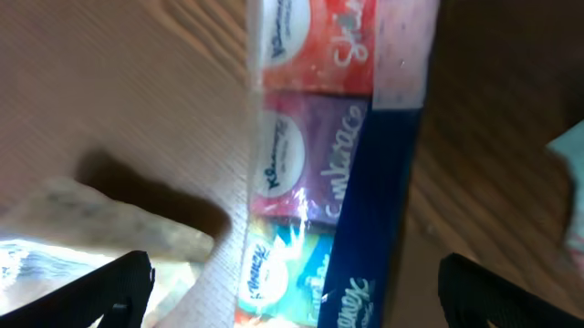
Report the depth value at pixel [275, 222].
about 12.9 centimetres
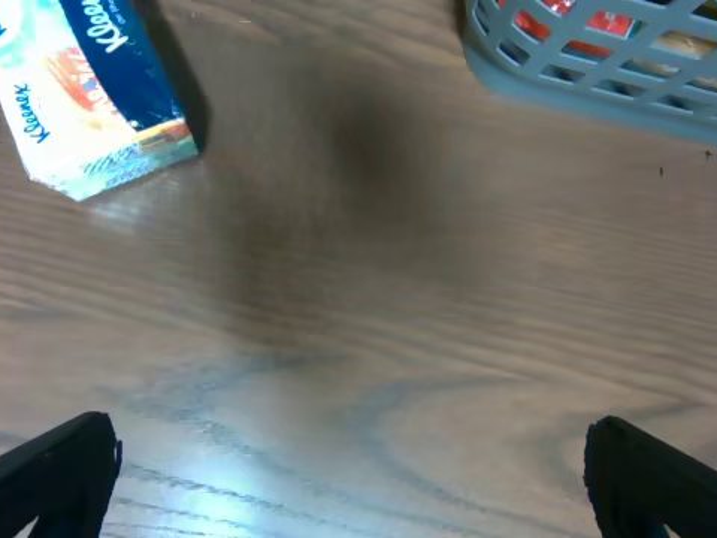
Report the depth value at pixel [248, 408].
about 25.9 centimetres
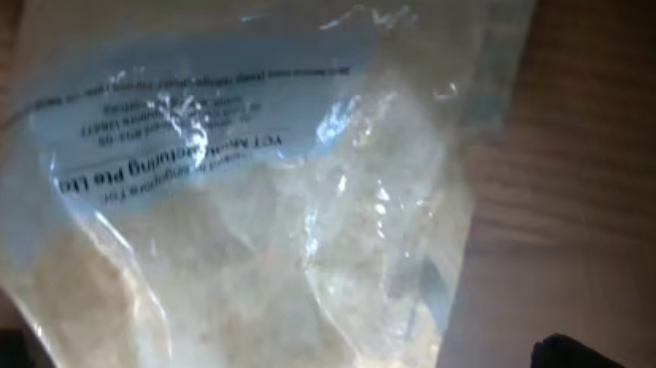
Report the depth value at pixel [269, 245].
about 12.6 centimetres
